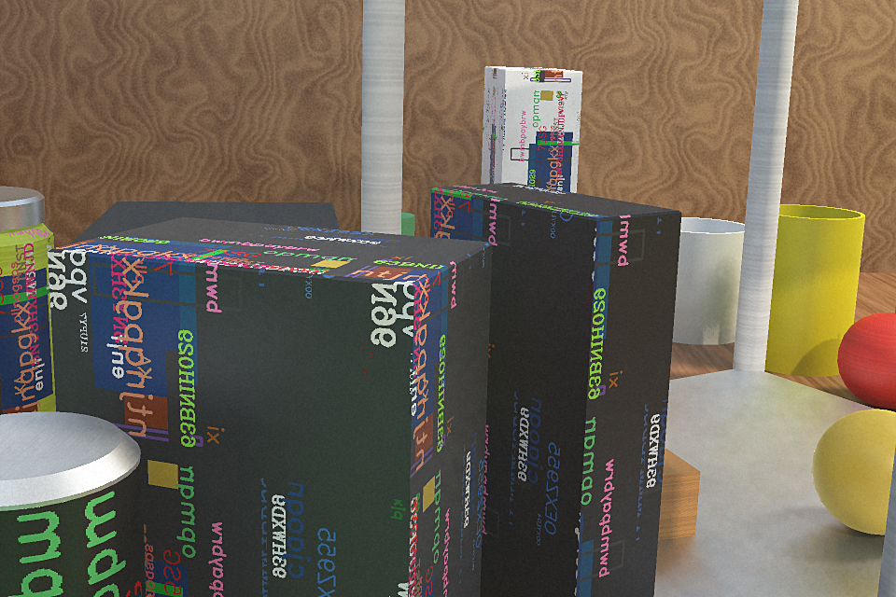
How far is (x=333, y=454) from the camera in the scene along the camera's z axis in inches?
10.61

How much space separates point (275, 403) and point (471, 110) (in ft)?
3.01

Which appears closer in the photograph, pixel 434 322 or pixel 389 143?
pixel 434 322

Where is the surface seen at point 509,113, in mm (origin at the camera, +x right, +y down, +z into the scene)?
(48, -145, 866)

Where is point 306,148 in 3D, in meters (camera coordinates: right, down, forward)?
(-0.149, -0.158, 1.168)

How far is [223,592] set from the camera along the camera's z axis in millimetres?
288

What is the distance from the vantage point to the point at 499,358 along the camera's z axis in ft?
1.30

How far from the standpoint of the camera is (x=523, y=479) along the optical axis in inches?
15.46

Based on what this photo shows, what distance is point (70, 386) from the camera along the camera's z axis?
0.29m

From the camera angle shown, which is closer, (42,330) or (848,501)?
(848,501)

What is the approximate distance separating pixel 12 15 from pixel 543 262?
3.100 feet

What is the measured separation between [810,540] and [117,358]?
1.122ft

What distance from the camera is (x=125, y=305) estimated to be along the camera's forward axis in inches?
11.03

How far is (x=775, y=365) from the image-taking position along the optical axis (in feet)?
2.65

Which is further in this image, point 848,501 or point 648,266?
point 848,501

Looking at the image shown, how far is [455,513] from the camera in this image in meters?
0.30

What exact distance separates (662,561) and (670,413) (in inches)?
8.10

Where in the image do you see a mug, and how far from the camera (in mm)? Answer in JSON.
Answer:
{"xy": [813, 288], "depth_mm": 786}
